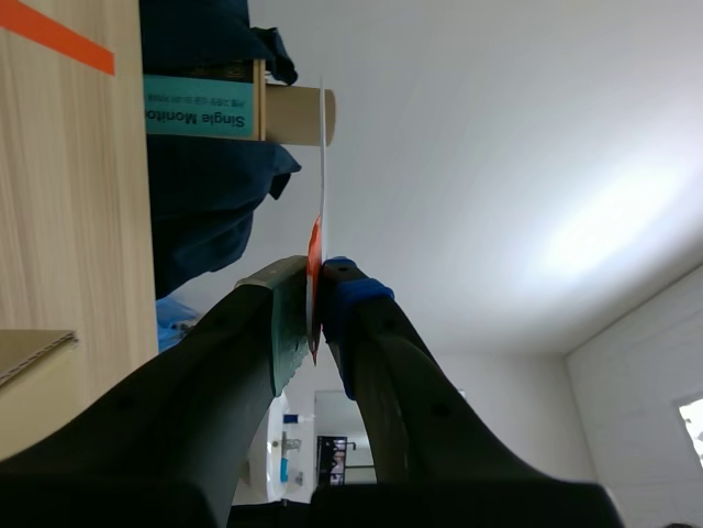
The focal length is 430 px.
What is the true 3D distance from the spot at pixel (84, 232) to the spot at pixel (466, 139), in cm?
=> 101.7 cm
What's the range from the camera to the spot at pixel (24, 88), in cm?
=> 26.3 cm
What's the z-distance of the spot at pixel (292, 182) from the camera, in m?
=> 1.296 m
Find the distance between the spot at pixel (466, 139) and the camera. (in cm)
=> 115.9 cm
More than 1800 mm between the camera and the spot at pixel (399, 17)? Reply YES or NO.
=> NO
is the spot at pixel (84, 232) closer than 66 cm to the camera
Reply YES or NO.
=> YES
